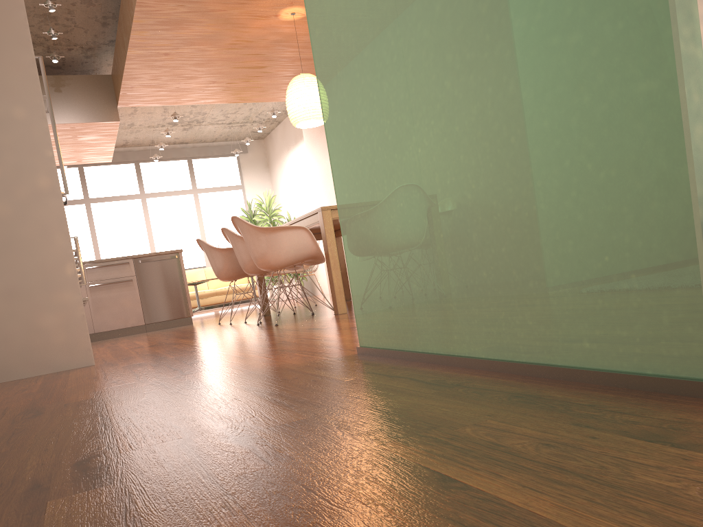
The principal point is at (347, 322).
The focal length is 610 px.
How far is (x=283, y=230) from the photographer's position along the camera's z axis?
4453mm

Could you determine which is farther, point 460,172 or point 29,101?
point 29,101

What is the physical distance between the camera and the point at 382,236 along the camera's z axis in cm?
185

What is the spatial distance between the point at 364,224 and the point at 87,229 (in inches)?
426

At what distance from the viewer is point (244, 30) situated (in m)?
5.91

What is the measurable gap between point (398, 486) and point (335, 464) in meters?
0.16

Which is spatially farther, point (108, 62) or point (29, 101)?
point (108, 62)

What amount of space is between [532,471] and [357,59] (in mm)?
1426

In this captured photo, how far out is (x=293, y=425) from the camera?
1.22 metres

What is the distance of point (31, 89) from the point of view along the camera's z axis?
3404 mm

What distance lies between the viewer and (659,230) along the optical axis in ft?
3.24

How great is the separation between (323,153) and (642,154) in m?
7.80

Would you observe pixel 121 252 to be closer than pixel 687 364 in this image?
No

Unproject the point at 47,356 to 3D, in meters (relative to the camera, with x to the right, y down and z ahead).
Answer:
(-1.70, 0.19, 3.45)

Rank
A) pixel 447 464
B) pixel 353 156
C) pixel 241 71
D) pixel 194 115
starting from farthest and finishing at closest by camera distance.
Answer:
pixel 194 115, pixel 241 71, pixel 353 156, pixel 447 464

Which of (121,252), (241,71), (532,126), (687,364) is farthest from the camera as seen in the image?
(121,252)

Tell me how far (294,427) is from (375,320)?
0.84 meters

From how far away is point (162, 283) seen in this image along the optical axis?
706 cm

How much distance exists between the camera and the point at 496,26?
1.24m

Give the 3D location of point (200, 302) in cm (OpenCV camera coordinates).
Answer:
(-253, -33, 1047)

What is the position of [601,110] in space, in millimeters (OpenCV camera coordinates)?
(440, -367, 1047)

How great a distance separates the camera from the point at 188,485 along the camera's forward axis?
0.94 meters

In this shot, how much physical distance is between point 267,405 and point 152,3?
4.83m
